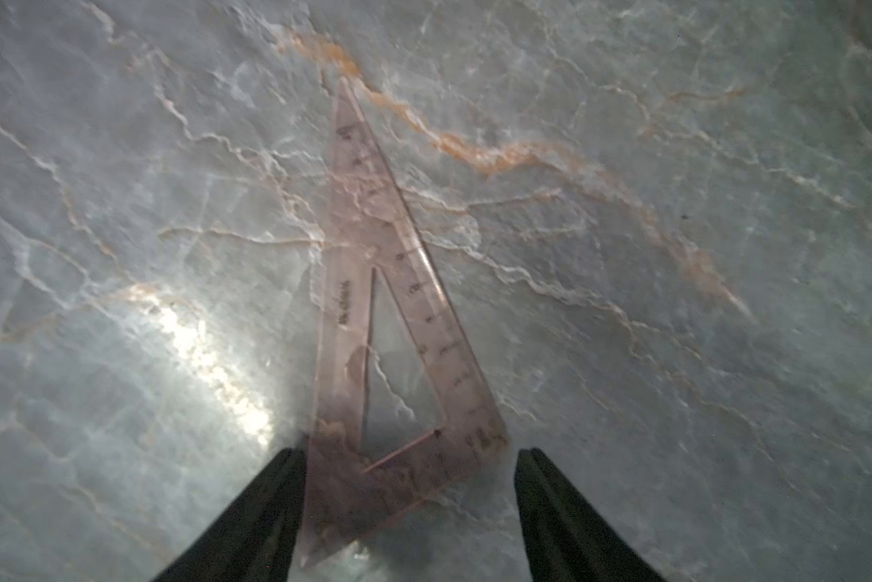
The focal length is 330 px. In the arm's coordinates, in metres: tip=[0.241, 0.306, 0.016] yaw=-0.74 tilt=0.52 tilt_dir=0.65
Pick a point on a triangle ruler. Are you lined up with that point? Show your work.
Triangle ruler: at (361, 491)
Spot straight below the gripper: (407, 461)
Gap right in the image ~ -0.014 m
Gap up in the image ~ -0.009 m
Image right, in the arm's axes = (cos(yaw), sin(yaw)) = (cos(-0.74), sin(-0.74)) = (0.738, -0.674)
Image up, in the arm's axes = (-sin(yaw), cos(yaw)) = (0.674, 0.738)
Move = gap right * image right + gap up * image up = -0.014 * (0.738, -0.674) + (-0.009) * (0.674, 0.738) = (-0.016, 0.003) m
Goal = tip + move = (0.241, 0.306) + (-0.016, 0.003) = (0.225, 0.309) m
Length of the move = sqrt((-0.016)**2 + 0.003**2) = 0.016 m
Lined up (within 0.02 m)? 0.016 < 0.02, so yes
